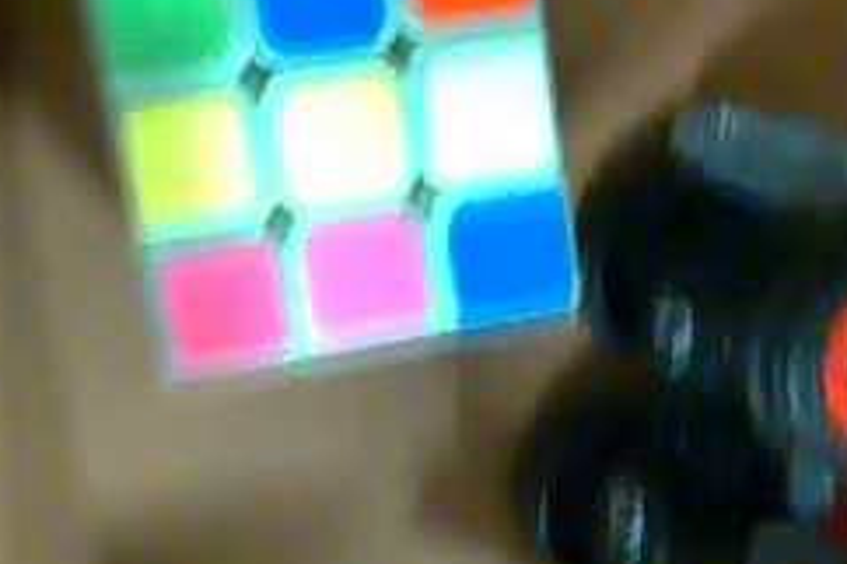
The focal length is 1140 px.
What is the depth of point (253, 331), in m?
0.15
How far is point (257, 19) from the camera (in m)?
0.14
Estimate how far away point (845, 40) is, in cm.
20.5
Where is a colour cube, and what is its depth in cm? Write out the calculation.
Pixel: (316, 40)
Edge pixels: (124, 166), (552, 94)
Span in the image = sqrt((552 - 124)^2 + (166 - 94)^2) = 434 px
Real span: about 5.5 cm
Depth = focal length * real span / span in the image = 1140 * 5.5 / 434 = 14.4 cm
